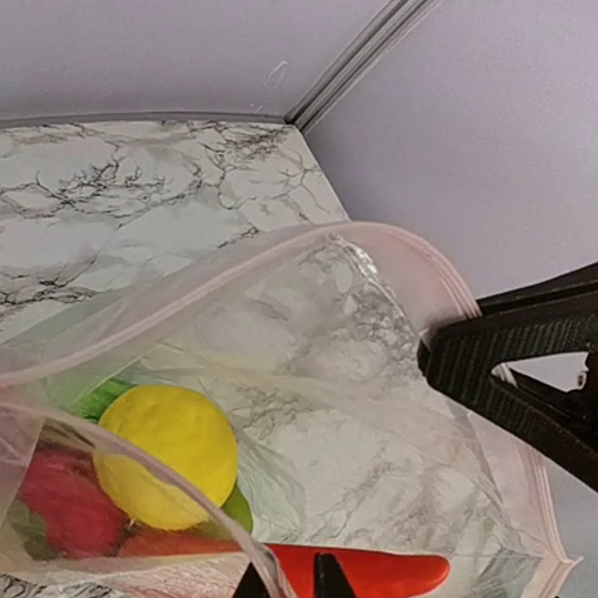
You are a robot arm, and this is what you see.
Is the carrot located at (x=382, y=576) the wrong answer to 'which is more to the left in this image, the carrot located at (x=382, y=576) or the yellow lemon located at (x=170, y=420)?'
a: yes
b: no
a
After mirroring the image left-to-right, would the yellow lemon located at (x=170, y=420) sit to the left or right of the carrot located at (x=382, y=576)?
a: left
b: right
b
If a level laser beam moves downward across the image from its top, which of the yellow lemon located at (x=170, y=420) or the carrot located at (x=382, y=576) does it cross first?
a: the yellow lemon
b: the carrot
a
